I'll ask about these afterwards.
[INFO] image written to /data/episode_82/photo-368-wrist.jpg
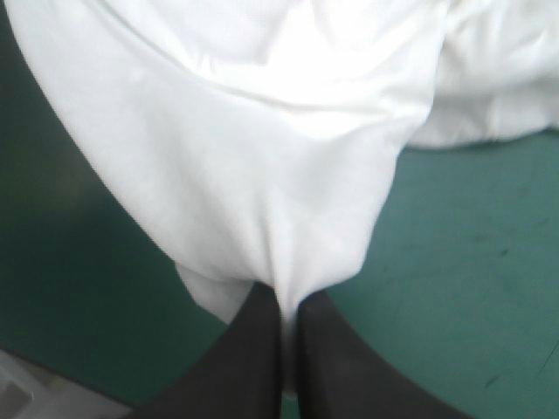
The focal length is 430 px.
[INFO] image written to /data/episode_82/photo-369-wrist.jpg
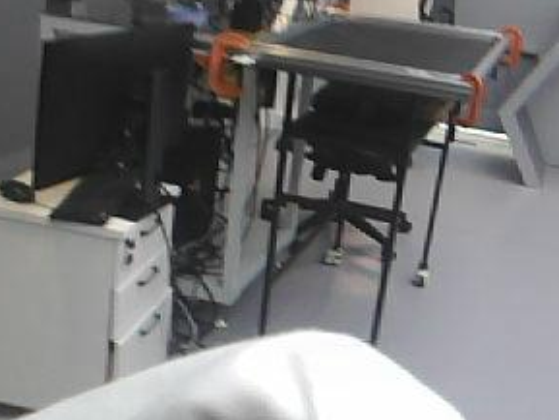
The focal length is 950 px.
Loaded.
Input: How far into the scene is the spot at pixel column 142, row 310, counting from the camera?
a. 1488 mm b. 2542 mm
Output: b. 2542 mm
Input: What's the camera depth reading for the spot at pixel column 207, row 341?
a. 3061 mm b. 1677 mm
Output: a. 3061 mm
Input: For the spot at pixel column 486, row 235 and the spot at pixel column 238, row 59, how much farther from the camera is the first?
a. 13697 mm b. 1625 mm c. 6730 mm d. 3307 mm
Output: b. 1625 mm
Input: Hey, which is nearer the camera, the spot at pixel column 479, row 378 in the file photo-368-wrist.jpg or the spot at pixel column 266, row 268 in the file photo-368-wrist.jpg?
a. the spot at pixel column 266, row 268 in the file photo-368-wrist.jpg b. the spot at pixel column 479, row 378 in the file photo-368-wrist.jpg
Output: a. the spot at pixel column 266, row 268 in the file photo-368-wrist.jpg
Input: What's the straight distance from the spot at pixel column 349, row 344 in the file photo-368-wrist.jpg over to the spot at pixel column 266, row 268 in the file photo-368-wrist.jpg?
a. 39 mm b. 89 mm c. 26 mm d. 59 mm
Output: a. 39 mm
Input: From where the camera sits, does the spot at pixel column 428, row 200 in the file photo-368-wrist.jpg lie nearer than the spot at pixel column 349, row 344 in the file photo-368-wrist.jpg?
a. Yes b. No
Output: b. No
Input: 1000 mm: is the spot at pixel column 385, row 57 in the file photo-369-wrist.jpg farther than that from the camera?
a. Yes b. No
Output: a. Yes
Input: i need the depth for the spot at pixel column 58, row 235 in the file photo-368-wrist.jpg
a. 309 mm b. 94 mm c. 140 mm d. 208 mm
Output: a. 309 mm
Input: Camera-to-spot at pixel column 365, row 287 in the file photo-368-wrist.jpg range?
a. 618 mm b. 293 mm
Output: b. 293 mm
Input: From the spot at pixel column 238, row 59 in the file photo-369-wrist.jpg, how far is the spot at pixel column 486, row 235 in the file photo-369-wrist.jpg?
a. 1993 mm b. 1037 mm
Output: a. 1993 mm
